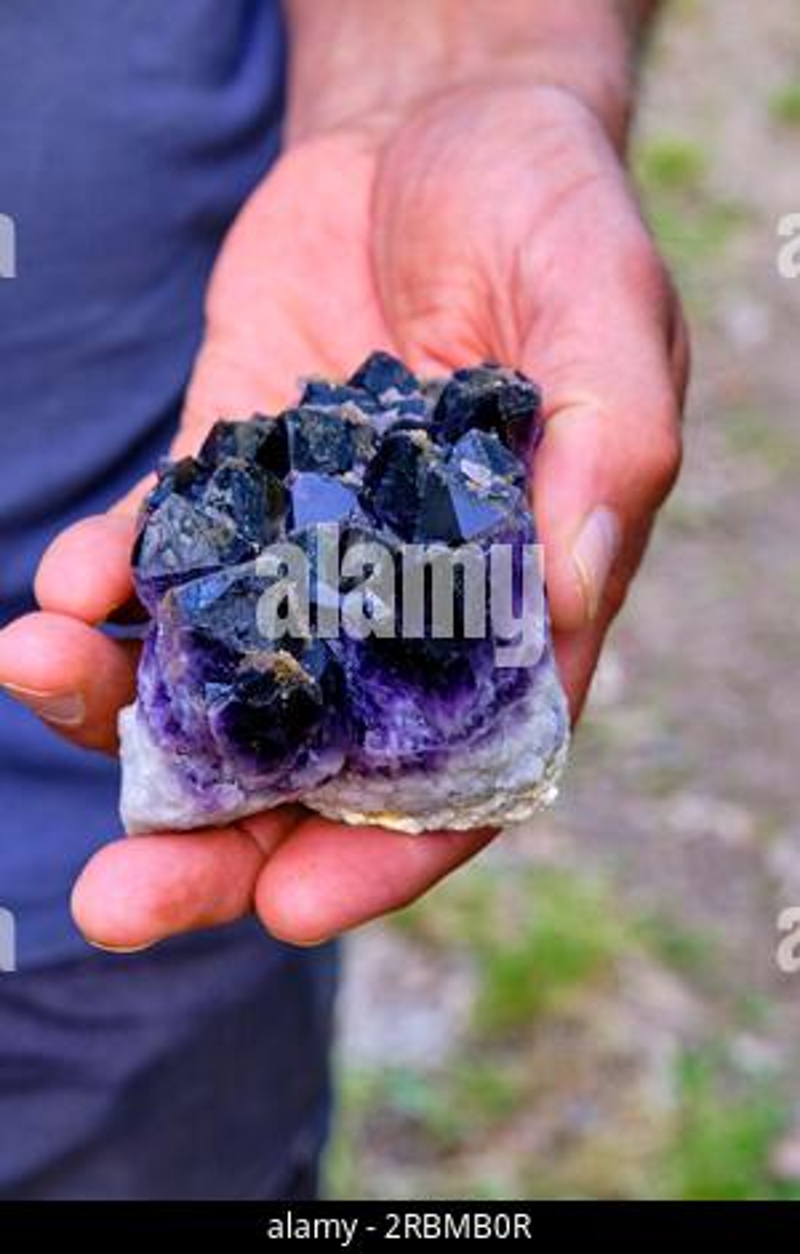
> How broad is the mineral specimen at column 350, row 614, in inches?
3 inches.
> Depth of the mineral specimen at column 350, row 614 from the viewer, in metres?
0.47 metres.
